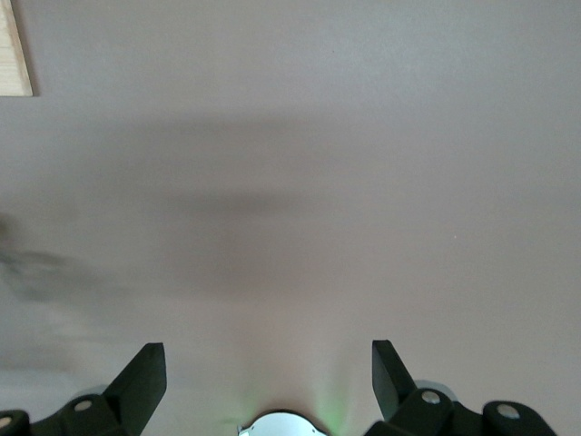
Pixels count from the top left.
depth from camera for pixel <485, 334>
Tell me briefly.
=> Somewhere near 62.2 centimeters.
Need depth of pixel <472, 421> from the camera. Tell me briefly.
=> Depth: 10.0 centimeters.
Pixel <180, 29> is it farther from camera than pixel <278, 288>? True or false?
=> False.
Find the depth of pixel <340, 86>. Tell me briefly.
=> 49.5 centimeters, roughly.
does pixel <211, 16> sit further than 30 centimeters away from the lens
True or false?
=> True.
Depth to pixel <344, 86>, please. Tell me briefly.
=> Close to 49.5 centimeters.
